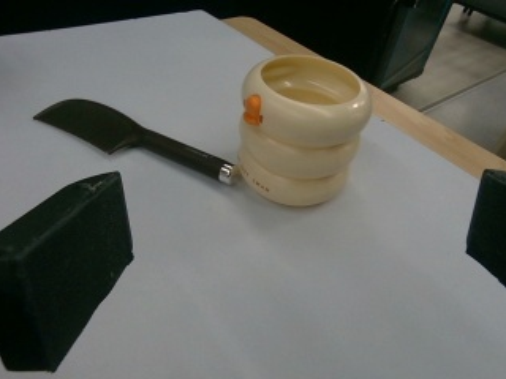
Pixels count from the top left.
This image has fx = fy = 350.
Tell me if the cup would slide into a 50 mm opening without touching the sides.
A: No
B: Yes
A
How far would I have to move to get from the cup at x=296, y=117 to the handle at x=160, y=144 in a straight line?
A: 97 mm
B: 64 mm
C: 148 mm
C
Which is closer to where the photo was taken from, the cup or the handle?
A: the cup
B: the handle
A
